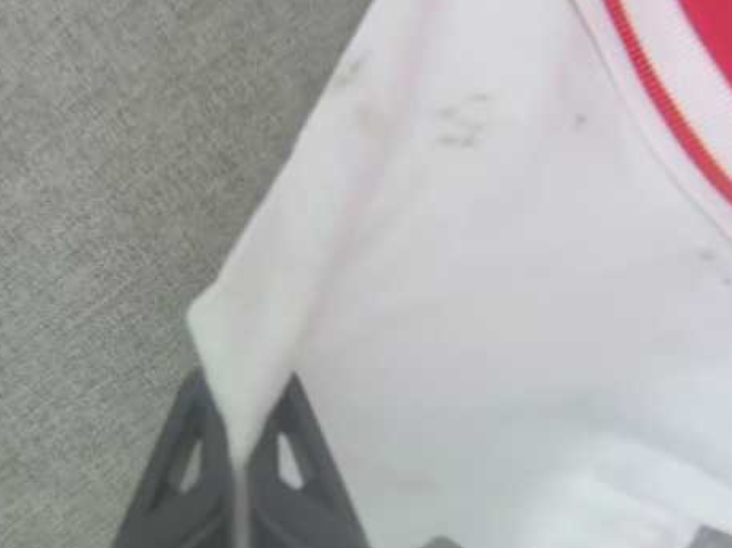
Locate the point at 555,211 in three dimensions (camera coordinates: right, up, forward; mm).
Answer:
(34, 11, 147)

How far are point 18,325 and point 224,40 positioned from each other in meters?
0.072

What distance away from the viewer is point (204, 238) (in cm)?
15.6

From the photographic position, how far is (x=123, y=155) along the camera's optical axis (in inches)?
6.16

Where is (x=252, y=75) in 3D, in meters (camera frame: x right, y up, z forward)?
(-0.023, 0.040, 0.159)

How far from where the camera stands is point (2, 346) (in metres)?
0.152

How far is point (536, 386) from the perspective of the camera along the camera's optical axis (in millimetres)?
144

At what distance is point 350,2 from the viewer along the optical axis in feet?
0.526

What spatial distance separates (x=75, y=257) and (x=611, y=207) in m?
0.103

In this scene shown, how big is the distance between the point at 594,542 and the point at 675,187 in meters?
0.068

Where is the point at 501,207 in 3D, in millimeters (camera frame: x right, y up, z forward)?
(24, 12, 145)

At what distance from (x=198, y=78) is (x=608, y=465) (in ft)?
0.360

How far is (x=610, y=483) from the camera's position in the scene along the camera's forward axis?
150 millimetres

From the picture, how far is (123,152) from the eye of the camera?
156 millimetres

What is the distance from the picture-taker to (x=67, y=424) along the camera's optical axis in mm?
151

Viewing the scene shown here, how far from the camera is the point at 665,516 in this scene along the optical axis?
15.1 centimetres

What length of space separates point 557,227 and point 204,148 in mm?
70

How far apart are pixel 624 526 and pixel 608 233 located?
0.056 m
